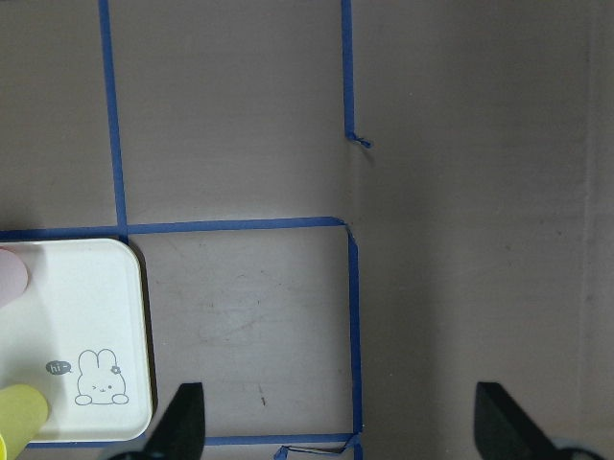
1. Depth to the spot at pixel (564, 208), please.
Around 45.3 cm.
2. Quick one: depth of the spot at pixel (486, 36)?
Around 43.5 cm.
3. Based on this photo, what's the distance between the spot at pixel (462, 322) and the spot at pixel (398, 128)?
Around 21.3 cm.
